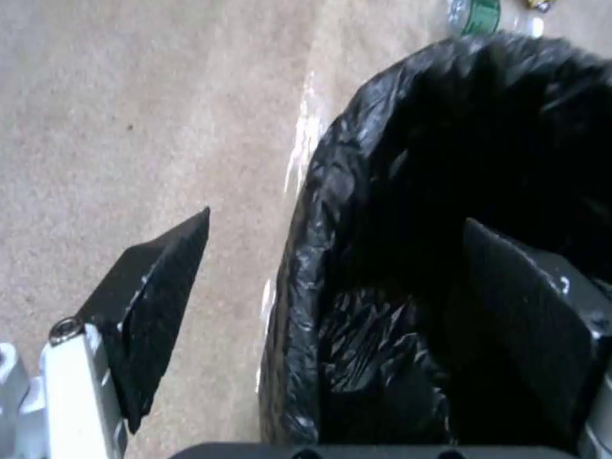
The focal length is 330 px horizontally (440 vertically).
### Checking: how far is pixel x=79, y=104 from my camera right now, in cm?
Roughly 38.6 centimetres.

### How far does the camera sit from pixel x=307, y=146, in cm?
Its depth is about 45.0 centimetres.

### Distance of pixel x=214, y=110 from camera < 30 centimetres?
no

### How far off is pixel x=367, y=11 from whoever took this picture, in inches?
Around 21.1 inches.

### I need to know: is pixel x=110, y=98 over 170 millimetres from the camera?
yes

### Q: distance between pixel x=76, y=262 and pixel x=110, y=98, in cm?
The distance is about 15.5 centimetres.

